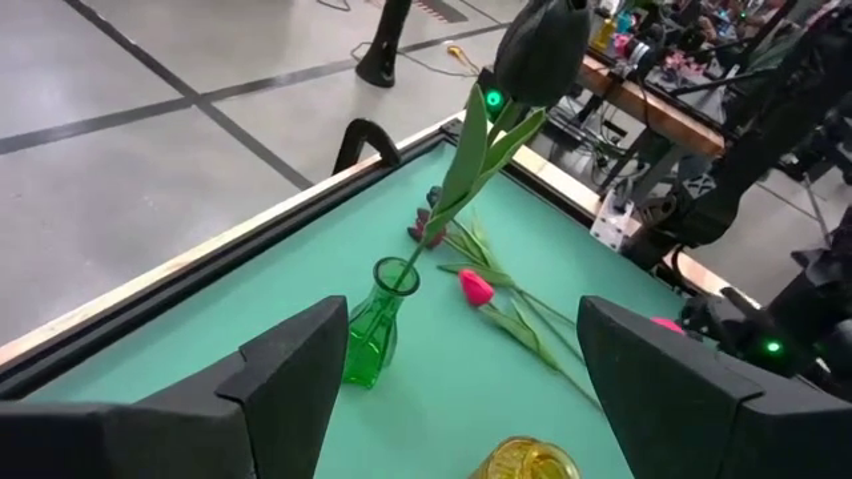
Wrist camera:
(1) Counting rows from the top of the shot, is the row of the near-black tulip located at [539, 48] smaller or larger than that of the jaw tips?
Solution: Smaller.
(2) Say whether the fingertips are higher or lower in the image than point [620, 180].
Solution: Lower.
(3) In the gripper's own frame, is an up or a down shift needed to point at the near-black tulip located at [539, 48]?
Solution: Up.
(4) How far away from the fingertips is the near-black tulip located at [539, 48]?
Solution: Approximately 10.8 cm.
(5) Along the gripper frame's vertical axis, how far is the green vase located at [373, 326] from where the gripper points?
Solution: Down: 13.3 cm.
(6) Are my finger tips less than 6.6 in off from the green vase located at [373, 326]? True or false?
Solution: false
